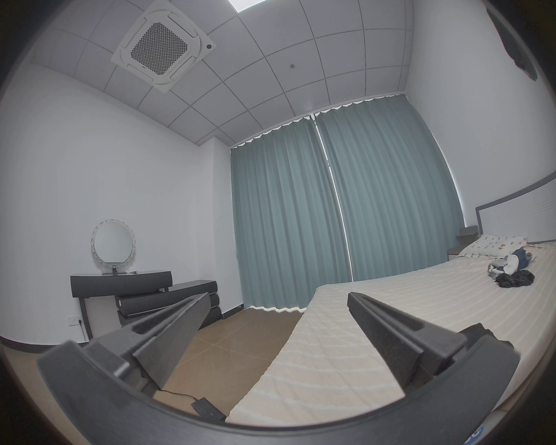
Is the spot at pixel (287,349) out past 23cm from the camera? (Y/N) Y
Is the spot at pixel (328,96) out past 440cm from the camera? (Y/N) N
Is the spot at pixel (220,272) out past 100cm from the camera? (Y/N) Y
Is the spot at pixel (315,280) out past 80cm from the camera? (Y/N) Y
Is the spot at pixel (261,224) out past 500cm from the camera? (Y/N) N
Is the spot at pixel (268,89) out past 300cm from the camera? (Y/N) N
